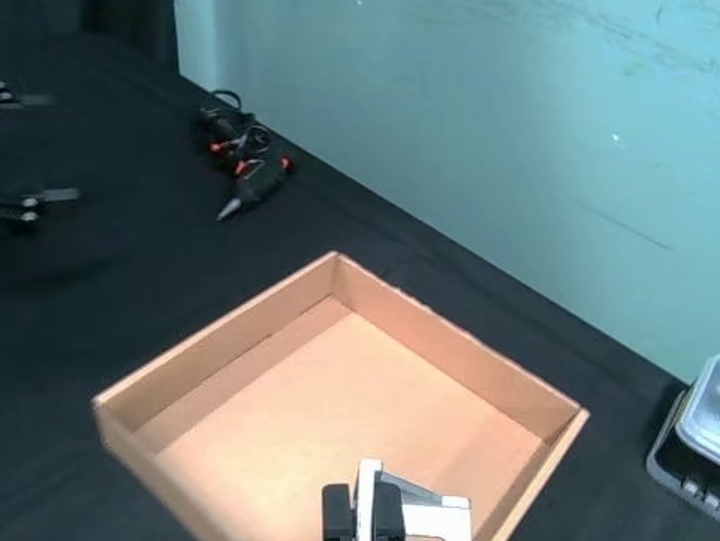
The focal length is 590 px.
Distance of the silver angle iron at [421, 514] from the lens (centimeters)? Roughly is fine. 15 cm.
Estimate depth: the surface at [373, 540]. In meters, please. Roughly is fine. 0.14 m.
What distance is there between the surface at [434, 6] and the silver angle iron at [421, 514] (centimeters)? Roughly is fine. 75 cm.
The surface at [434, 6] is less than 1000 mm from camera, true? Yes.
